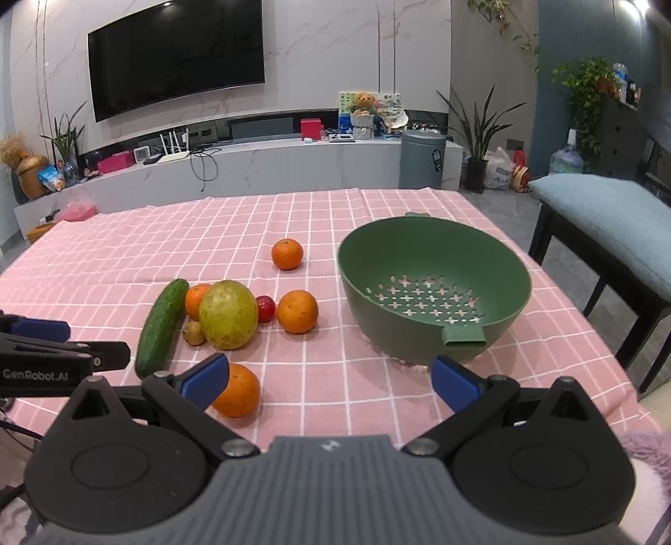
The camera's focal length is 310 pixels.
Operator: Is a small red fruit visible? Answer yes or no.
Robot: Yes
